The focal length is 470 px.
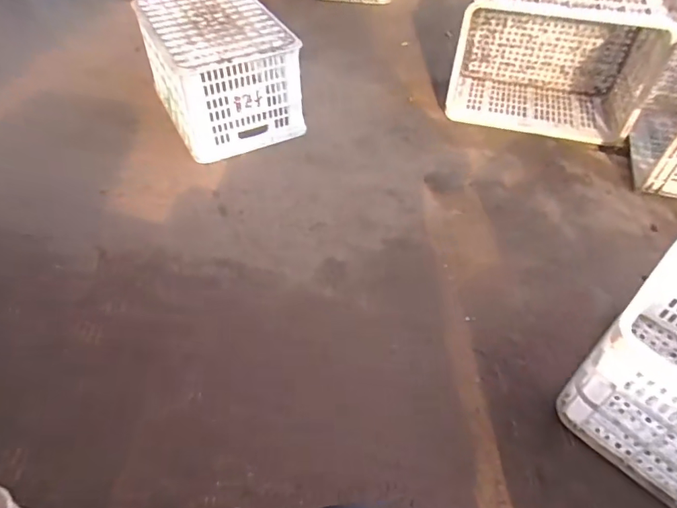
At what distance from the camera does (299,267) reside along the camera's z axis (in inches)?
41.36

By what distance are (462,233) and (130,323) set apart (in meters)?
0.762

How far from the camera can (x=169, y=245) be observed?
1.100 m

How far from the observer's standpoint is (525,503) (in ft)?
2.439

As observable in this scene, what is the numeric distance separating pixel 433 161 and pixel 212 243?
0.626 metres

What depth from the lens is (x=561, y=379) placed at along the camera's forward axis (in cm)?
87.9

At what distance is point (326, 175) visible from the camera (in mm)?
1267

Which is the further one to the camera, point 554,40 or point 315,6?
point 315,6

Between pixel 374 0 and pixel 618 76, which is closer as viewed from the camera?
pixel 618 76

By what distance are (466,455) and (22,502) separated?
71.9cm

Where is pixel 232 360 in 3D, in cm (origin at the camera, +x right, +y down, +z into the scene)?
(-20.4, 20.6, 91.0)

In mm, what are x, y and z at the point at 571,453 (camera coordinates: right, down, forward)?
(391, 334, 796)

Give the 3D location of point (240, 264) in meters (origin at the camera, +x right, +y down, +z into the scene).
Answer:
(-0.220, 0.022, 1.057)

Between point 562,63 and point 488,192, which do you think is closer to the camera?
point 488,192

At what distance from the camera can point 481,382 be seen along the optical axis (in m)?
0.884

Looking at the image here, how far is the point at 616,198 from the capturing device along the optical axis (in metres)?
1.191

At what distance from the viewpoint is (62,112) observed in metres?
1.504

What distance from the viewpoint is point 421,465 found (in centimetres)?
78.2

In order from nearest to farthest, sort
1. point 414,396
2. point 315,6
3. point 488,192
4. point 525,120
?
point 414,396, point 488,192, point 525,120, point 315,6

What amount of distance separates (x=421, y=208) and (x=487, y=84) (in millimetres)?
614

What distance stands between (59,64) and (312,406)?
152.2 centimetres

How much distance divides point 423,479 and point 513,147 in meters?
0.938

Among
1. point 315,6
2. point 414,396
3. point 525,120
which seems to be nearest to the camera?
point 414,396
